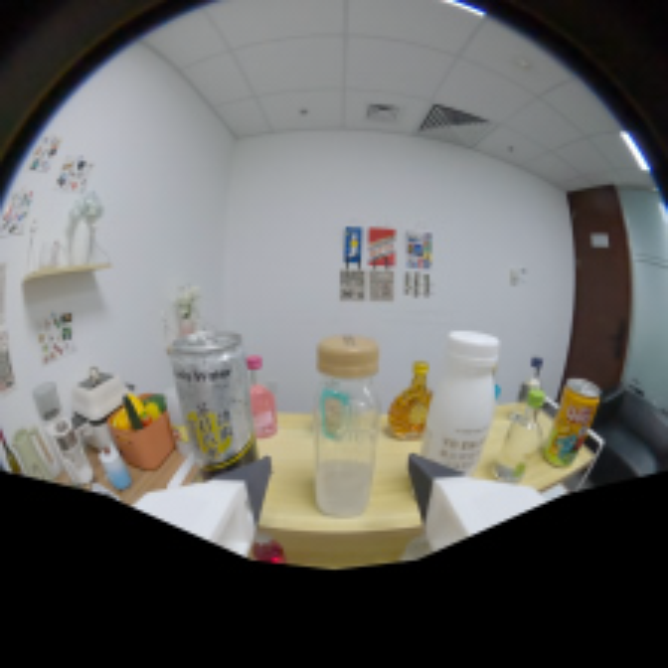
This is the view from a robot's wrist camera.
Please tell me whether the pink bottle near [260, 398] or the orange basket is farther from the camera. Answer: the orange basket
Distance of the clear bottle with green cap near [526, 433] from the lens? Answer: 17.5cm
